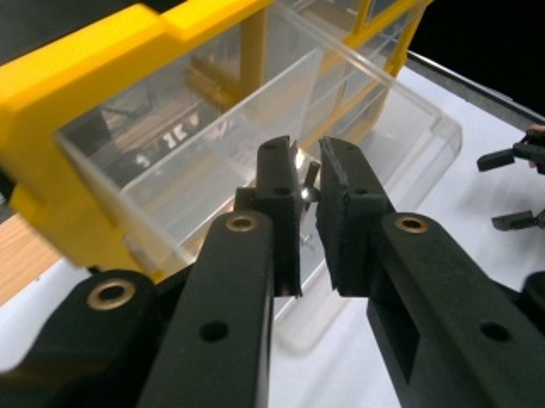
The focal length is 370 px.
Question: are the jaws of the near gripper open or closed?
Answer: Closed or nearly closed

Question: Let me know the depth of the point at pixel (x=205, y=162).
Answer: 15.5 centimetres

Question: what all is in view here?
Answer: A black two-finger gripper, a clear plastic bin or drawer, a yellow frame with clear panels, a white surface, and part of another black gripper at the right edge.

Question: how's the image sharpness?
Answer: Somewhat soft, a bit blurry

